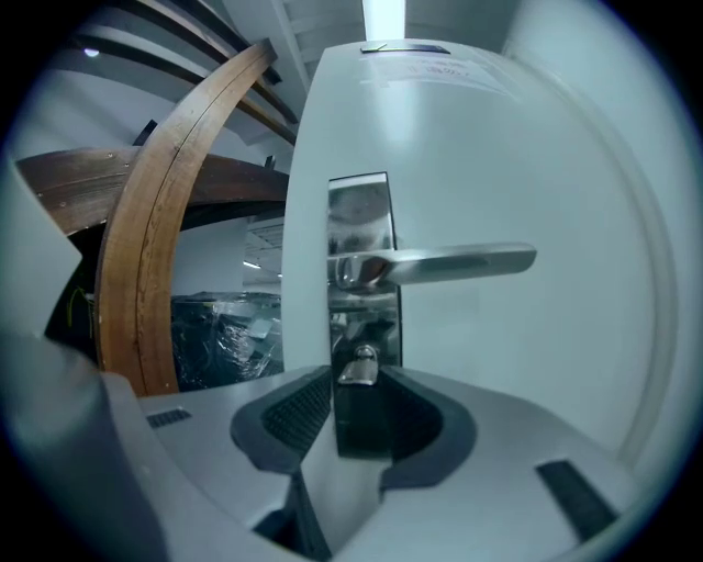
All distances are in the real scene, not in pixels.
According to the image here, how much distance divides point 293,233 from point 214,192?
24.37 inches

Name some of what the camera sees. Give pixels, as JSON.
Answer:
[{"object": "lever handle", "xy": [462, 260]}, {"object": "key", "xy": [357, 371]}]

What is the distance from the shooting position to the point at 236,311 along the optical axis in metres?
0.602

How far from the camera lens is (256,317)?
0.674 m

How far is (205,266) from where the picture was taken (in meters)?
1.651

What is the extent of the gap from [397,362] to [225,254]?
8.459ft

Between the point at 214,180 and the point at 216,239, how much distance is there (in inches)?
73.27

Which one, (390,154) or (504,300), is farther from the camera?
(390,154)

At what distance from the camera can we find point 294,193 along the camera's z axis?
167 millimetres

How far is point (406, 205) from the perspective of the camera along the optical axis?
0.142 m

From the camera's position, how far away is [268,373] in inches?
27.02

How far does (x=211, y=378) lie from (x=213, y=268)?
1805 millimetres

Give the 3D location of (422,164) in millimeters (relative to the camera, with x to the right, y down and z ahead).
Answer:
(73, -125, 144)

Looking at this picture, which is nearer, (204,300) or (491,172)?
(491,172)

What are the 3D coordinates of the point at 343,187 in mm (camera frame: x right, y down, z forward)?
(-9, -95, 150)

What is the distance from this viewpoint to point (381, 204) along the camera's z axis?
0.458ft

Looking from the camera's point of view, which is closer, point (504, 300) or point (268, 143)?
point (504, 300)

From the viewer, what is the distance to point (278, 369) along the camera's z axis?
0.753 meters
